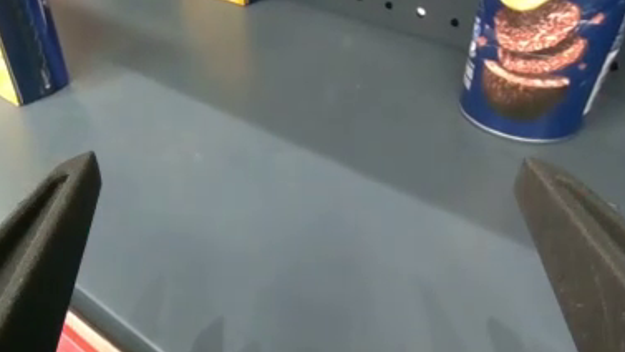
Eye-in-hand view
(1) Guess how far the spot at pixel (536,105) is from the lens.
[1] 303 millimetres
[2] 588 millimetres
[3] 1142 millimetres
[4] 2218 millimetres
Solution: [1]
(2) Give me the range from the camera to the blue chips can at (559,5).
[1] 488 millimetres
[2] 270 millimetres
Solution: [2]
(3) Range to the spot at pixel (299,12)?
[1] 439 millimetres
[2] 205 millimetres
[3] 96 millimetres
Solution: [1]
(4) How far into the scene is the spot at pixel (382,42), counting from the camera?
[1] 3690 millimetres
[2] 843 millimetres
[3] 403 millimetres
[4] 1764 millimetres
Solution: [3]
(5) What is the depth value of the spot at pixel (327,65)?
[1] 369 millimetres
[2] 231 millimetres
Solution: [1]
